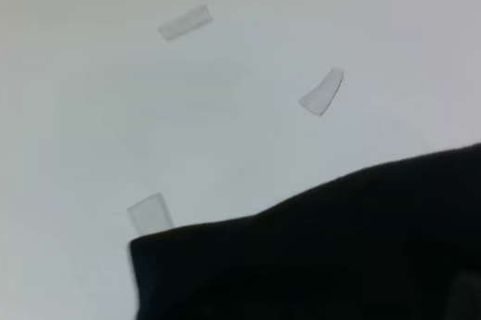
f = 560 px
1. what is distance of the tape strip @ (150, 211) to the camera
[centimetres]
25.7 cm
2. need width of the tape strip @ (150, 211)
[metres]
0.017 m
